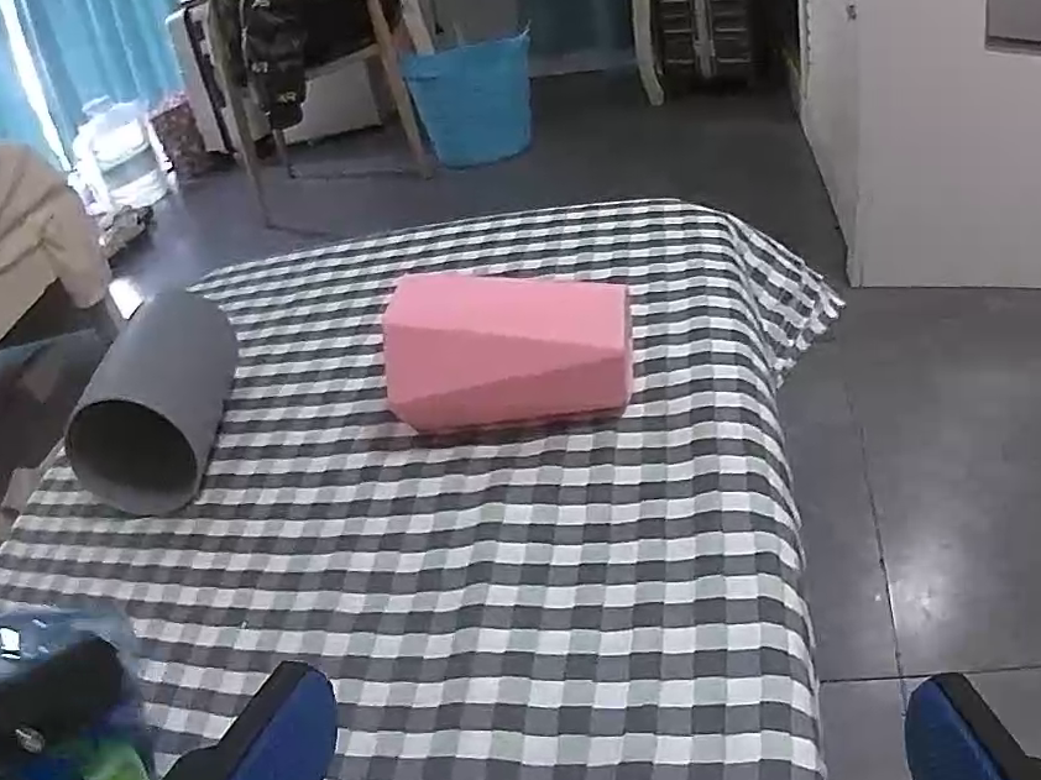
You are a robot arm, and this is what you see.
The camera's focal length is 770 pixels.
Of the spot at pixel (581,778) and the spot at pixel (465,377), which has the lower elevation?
spot at pixel (581,778)
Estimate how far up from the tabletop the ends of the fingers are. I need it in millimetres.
93
